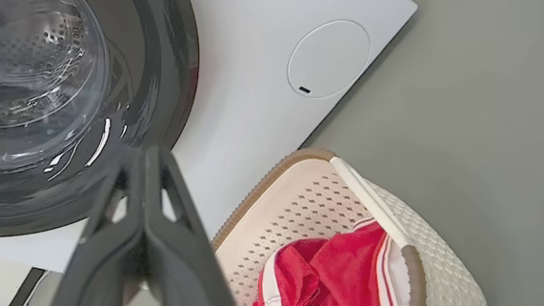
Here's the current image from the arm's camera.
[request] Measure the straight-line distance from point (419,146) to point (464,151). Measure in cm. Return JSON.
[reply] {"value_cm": 5.2}
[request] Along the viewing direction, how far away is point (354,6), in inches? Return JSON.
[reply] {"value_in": 22.1}
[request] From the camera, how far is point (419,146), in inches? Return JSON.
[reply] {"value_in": 24.3}
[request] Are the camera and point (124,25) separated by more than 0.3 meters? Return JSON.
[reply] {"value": true}
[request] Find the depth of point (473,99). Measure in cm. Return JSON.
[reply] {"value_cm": 58.3}
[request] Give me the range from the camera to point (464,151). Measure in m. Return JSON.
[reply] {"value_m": 0.577}
